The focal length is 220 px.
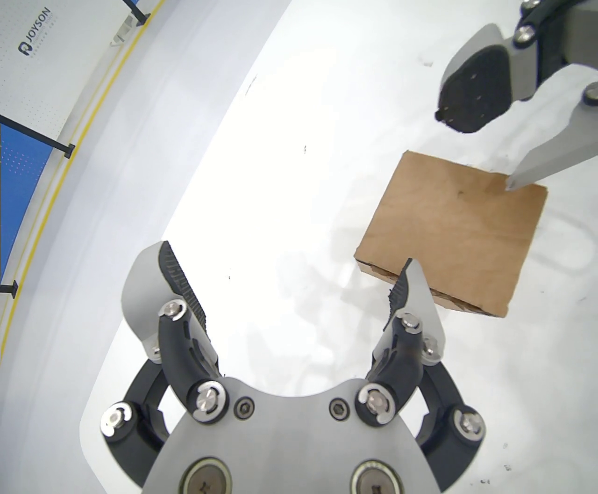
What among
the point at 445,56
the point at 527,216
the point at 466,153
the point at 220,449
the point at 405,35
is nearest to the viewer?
the point at 220,449

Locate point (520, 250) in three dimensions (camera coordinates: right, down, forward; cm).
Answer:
(11.8, -0.1, 10.8)

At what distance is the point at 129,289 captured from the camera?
75 mm

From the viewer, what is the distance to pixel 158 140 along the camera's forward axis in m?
1.434

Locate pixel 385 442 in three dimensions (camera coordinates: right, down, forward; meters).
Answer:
(0.023, 0.047, 0.053)

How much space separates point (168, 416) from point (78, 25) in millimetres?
2919

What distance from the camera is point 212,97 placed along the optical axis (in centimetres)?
133.3

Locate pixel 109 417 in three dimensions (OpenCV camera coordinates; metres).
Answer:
(-0.055, 0.051, 0.063)

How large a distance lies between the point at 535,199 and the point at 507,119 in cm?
14.3

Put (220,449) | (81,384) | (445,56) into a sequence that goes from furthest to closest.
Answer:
1. (81,384)
2. (445,56)
3. (220,449)

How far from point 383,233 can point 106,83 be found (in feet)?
9.412

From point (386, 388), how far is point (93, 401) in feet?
1.499

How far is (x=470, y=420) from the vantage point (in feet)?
0.203

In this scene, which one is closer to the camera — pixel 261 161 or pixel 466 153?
pixel 466 153

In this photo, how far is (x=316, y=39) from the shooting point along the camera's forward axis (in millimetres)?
287

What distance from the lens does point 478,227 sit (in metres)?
0.119

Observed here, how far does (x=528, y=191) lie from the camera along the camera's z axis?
11.4cm

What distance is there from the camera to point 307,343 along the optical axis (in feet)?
0.733

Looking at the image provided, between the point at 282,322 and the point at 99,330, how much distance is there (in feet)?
5.300

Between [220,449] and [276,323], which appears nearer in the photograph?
[220,449]

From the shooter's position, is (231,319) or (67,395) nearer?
(231,319)

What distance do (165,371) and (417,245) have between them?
5.22 inches

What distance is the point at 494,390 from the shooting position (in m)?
0.165
